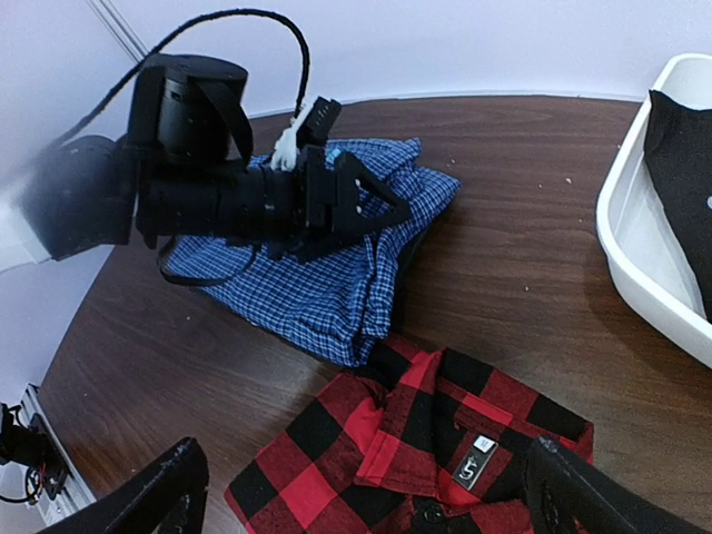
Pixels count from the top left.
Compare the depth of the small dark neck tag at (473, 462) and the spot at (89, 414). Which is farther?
The farther one is the spot at (89, 414).
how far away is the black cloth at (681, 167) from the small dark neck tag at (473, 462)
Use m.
Around 0.310 m, point to point.
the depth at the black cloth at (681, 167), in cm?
Approximately 24.9 cm.
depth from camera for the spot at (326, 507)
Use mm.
The depth is 226 mm.
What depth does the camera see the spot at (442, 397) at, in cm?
25.7 cm.
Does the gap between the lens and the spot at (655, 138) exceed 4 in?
Yes.
